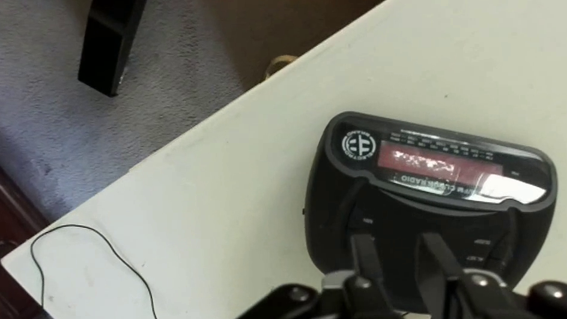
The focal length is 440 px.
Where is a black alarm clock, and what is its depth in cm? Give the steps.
Position in the image: (410, 179)
Endpoints: (306, 194), (542, 244)
Apparent size = √((542 − 306)² + (244 − 194)²) = 241 px
Actual size ≈ 13.3 cm
Distance from the camera = focal length × actual size ÷ apparent size = 440 × 13.3 ÷ 241 = 24.3 cm
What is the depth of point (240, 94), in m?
0.93
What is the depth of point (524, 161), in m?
0.25
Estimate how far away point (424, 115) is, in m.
0.26
